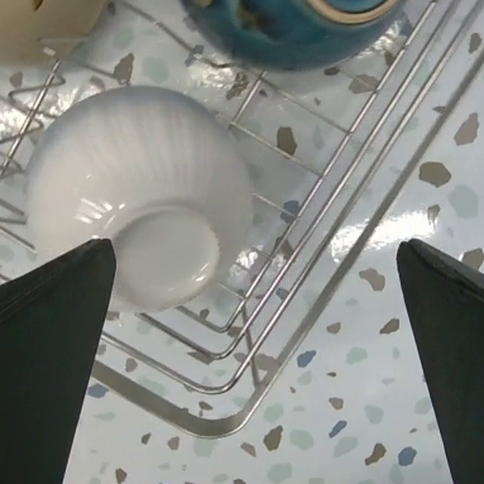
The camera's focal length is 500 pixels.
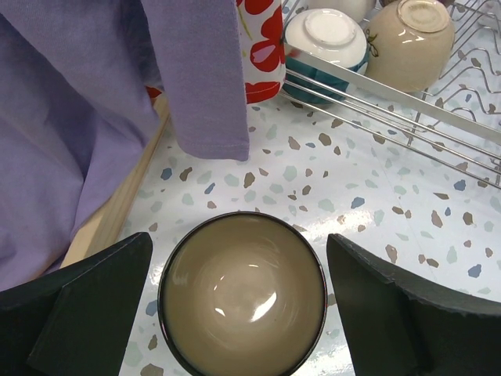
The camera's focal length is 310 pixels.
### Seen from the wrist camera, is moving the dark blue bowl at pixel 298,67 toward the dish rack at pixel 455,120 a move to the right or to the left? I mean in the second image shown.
Right.

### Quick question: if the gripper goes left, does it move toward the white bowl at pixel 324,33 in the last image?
No.

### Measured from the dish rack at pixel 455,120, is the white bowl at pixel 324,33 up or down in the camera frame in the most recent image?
Up.

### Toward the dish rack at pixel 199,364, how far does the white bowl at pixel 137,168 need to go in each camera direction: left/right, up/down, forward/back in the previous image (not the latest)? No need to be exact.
Right 1 centimeter, down 13 centimeters, forward 14 centimeters.

